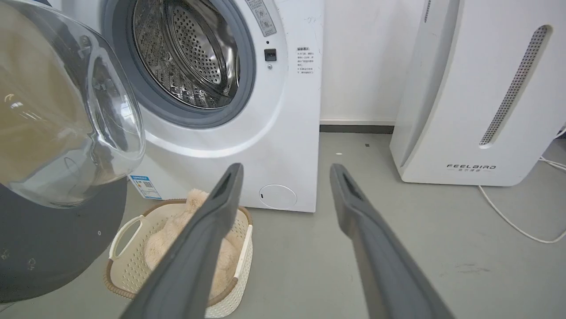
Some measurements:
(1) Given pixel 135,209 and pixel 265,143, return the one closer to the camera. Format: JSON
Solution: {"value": "pixel 265,143"}
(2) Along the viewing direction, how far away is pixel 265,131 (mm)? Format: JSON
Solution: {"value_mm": 512}
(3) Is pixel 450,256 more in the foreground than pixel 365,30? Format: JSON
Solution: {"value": true}
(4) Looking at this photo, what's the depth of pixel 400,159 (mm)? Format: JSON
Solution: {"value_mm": 760}
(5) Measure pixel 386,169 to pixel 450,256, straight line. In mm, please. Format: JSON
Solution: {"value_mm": 359}
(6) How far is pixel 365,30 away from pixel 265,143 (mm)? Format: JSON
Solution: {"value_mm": 596}
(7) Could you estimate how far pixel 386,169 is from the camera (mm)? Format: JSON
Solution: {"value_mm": 840}
